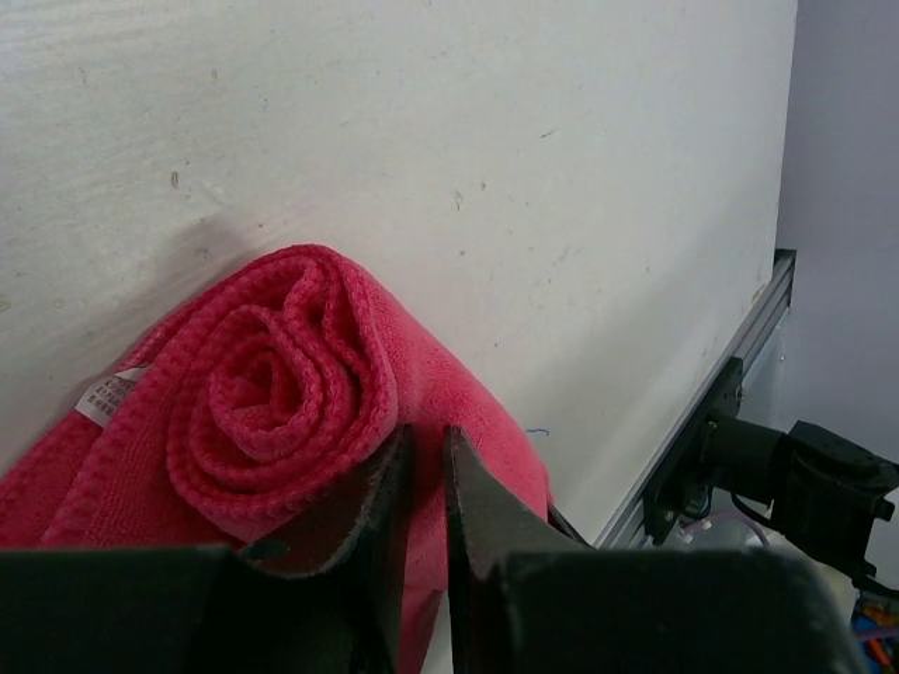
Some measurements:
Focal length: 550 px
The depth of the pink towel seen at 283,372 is 12.4 cm.
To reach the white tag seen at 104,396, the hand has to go left.
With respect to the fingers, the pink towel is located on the left.
